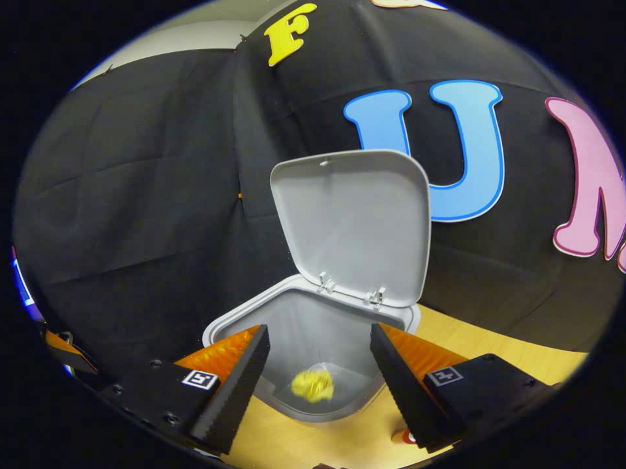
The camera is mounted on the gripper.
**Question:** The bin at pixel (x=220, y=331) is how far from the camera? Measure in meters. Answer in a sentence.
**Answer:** Along the camera's viewing axis, the bin at pixel (x=220, y=331) is 0.198 m out.

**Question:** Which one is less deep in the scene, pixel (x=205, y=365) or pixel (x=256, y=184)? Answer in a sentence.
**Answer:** Of pixel (x=256, y=184) and pixel (x=205, y=365), the one nearer the lens is pixel (x=205, y=365).

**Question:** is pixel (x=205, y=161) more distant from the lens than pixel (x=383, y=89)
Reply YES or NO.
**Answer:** YES

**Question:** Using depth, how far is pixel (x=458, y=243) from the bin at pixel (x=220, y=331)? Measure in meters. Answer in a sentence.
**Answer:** The distance from pixel (x=458, y=243) to the bin at pixel (x=220, y=331) is 0.448 m.

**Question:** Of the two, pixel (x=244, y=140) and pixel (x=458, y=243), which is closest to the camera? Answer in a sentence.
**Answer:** Depth-wise, of pixel (x=244, y=140) and pixel (x=458, y=243), the nearer is pixel (x=458, y=243).

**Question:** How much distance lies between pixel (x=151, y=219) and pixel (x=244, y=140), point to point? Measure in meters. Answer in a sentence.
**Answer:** The distance from pixel (x=151, y=219) to pixel (x=244, y=140) is 0.447 m.

